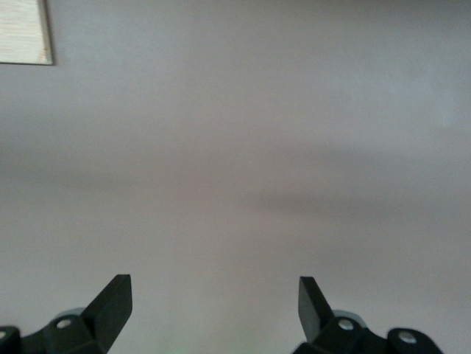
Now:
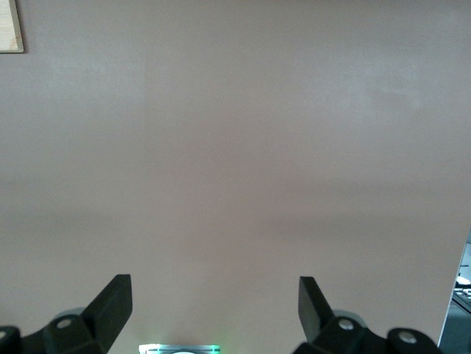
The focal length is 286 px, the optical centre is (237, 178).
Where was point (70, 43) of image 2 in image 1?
[103, 56]
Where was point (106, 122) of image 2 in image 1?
[138, 144]
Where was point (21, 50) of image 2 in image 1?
[50, 62]
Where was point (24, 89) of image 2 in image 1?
[51, 104]
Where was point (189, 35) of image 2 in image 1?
[237, 53]
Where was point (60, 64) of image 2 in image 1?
[91, 79]
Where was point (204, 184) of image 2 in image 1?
[239, 214]
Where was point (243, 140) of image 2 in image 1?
[286, 170]
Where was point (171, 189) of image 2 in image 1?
[204, 216]
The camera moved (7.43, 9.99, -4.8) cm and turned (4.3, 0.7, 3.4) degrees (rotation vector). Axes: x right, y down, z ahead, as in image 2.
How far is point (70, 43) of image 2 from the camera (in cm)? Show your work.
Same point in image 1: (103, 56)
Lens distortion: small
Without the rotation = (103, 56) rotated by (-4.3, -0.7, -3.4) degrees = (96, 88)
Parallax in y = 88 - 43 = 45 px
Pixels from centre = 88 - 178 = -90 px
Depth = (focal length · move down - pixels from centre · move ahead) / parallax = (286 · 9.99 - (-90) · (-4.8)) / 45 = (2857.14 - 432) / 45 = 2425.14 / 45 = 53.9 cm
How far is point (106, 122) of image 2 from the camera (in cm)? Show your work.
Same point in image 1: (138, 144)
Lens distortion: small
Without the rotation = (138, 144) rotated by (-4.3, -0.7, -3.4) degrees = (133, 172)
Parallax in y = 172 - 122 = 50 px
Pixels from centre = 172 - 178 = -6 px
Depth = (focal length · move down - pixels from centre · move ahead) / parallax = (286 · 9.99 - (-6) · (-4.8)) / 50 = (2857.14 - 28.8) / 50 = 2828.34 / 50 = 56.6 cm
